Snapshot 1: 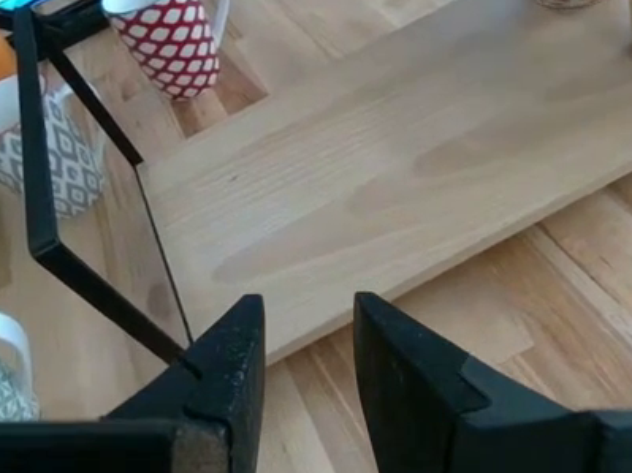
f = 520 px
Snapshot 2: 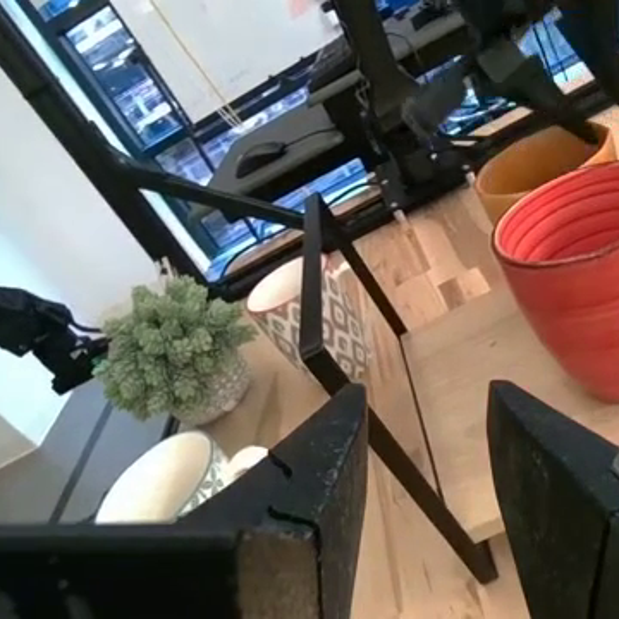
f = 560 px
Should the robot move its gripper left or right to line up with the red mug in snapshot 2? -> right
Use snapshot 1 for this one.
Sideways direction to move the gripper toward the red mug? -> left
